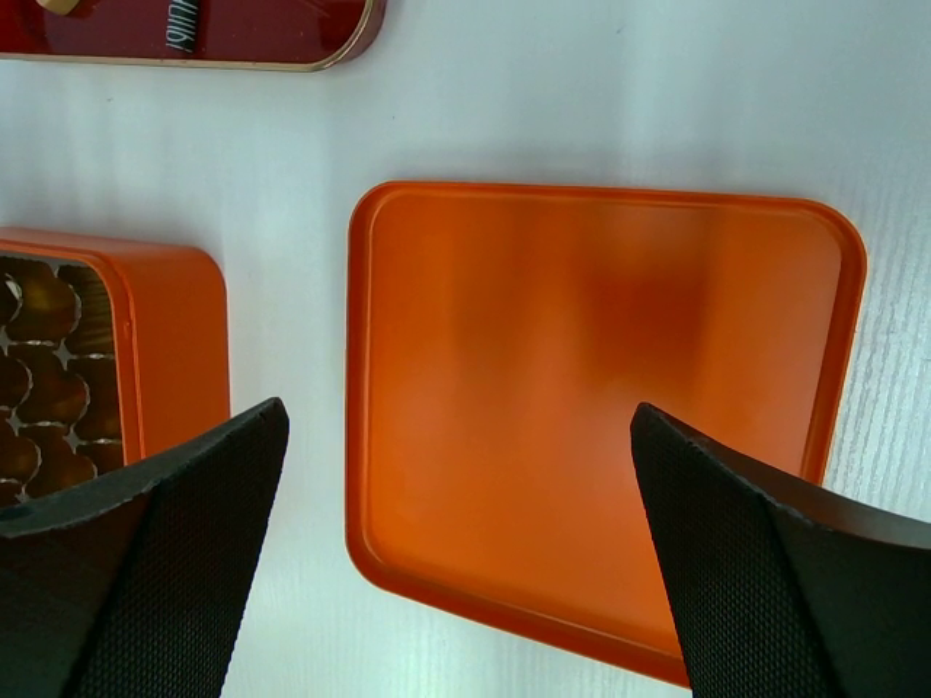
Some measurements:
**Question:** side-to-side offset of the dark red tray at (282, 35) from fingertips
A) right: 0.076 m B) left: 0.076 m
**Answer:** B

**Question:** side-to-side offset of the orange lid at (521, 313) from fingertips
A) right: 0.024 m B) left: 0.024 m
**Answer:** A

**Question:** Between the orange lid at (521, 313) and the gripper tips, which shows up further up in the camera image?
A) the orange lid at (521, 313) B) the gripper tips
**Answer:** A

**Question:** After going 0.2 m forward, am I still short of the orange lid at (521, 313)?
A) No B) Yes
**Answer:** A

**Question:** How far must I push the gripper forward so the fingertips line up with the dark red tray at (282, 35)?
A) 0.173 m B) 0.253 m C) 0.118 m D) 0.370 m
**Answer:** A

